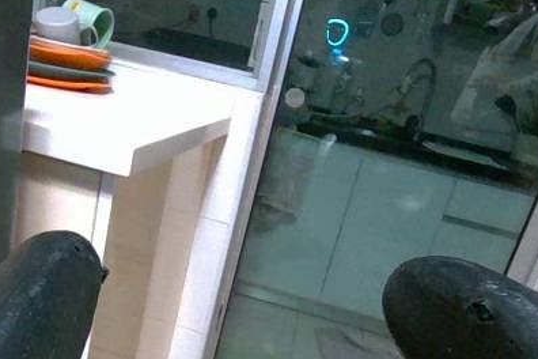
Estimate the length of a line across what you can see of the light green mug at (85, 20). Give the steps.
Actual size: about 6.2 cm
Edges: (81, 34), (93, 2)
Size in the image = sqrt((93 - 81)^2 + (34 - 2)^2) = 34 px
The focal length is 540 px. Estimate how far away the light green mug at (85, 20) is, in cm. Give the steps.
Distance = focal length * actual size / size in the image = 540 * 6.2 / 34 = 98.5 cm
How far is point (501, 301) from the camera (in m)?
0.073
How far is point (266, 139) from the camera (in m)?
1.112
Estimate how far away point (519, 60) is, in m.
1.131
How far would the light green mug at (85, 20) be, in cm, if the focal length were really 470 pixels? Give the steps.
Distance = focal length * actual size / size in the image = 470 * 6.2 / 34 = 85.7 cm
